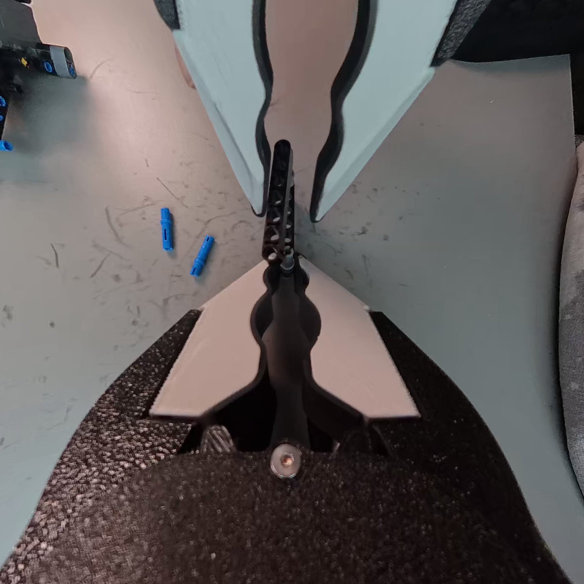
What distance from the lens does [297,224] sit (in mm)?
159

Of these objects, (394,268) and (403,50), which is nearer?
(403,50)

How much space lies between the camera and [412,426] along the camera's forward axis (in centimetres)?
6.3

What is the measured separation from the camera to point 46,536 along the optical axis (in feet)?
0.150

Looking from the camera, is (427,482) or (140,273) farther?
(140,273)

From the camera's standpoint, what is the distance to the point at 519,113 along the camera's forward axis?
18.5 centimetres

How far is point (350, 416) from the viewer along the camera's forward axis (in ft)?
0.217

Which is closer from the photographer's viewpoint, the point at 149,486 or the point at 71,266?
the point at 149,486

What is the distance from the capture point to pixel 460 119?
181 millimetres

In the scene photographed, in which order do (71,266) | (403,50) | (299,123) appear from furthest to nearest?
1. (299,123)
2. (71,266)
3. (403,50)

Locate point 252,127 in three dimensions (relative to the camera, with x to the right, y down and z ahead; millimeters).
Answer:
(-13, -52, 84)

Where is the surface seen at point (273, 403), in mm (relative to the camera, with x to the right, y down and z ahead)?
(-10, 56, 139)

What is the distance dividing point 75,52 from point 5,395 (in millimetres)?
209

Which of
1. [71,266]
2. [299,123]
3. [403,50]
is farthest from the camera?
[299,123]

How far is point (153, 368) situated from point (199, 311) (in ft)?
0.084

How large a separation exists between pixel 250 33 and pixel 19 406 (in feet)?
0.596

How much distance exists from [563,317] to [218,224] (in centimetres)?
19.9

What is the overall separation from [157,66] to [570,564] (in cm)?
35.8

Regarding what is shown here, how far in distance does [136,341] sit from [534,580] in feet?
0.506

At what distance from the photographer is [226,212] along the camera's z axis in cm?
15.8

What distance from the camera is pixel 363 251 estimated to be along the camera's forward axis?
15.9 cm

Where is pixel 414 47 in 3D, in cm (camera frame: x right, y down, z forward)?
(3.2, -6.3, 6.9)

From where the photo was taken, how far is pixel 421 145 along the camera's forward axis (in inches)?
6.92
